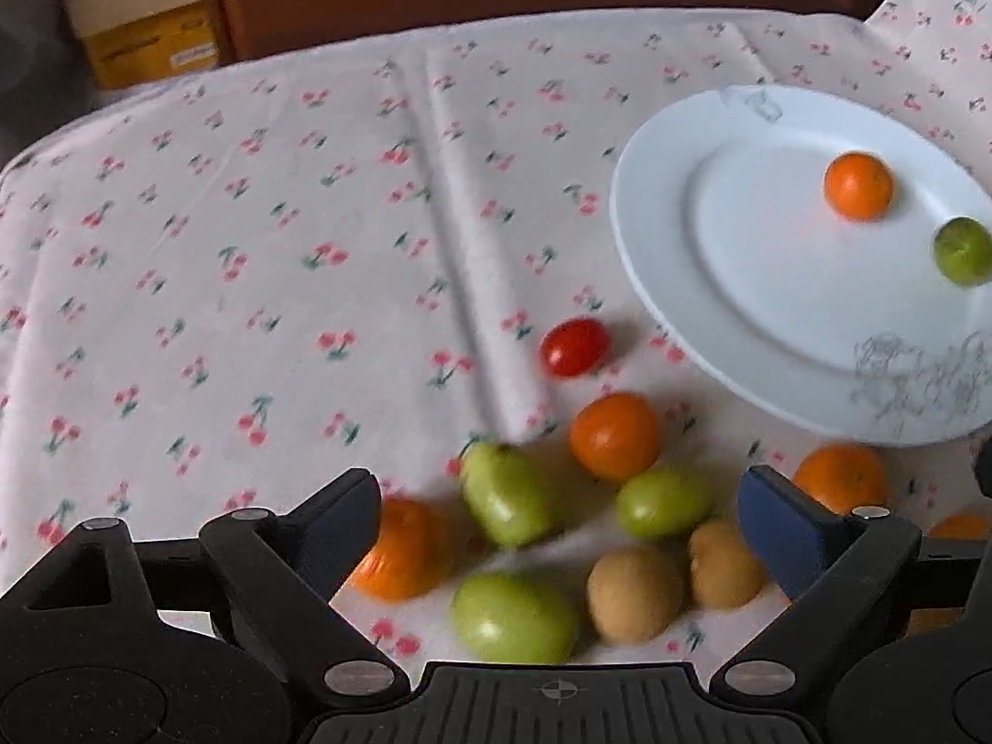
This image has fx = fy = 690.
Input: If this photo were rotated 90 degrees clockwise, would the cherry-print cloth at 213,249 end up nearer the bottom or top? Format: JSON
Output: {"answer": "top"}
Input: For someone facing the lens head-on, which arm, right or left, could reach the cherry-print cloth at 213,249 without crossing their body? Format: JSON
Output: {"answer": "right"}
